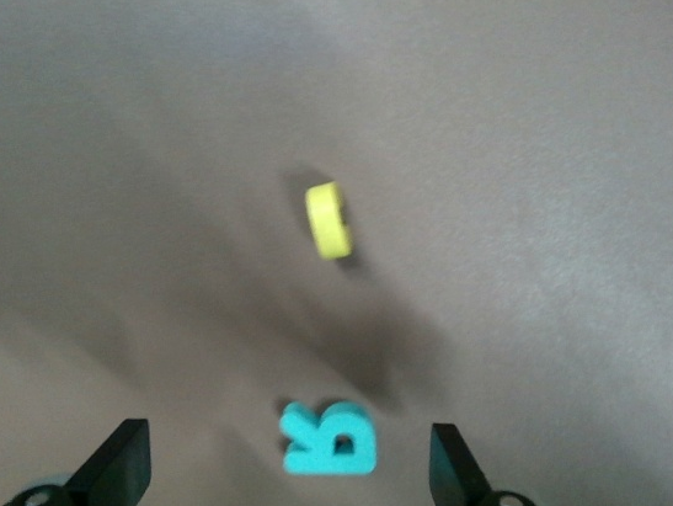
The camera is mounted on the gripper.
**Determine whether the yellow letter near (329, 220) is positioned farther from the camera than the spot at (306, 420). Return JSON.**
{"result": false}

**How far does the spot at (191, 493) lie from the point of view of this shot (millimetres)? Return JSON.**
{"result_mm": 188}

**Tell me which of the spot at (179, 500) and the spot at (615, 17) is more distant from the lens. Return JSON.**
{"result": "spot at (179, 500)"}

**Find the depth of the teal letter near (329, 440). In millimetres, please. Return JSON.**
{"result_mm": 172}

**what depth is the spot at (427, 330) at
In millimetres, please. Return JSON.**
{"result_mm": 169}

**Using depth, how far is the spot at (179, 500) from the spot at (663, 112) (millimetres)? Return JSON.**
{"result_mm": 223}

